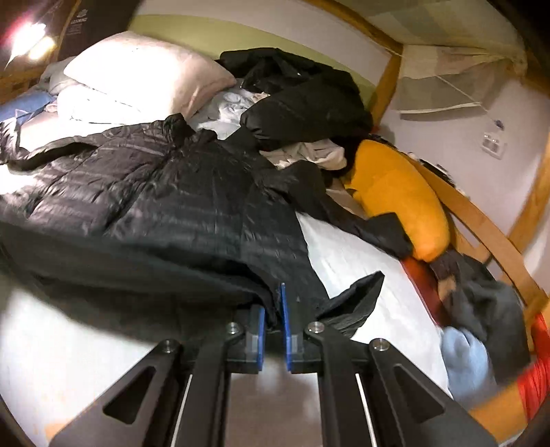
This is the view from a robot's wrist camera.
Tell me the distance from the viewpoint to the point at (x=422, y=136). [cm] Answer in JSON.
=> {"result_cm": 71.9}
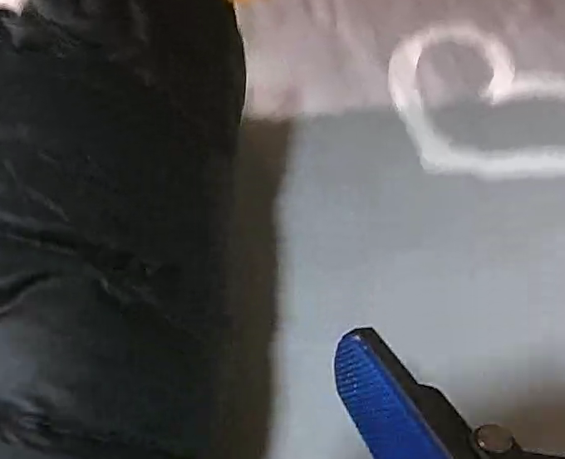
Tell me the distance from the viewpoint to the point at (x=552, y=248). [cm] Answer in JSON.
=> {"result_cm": 17.9}
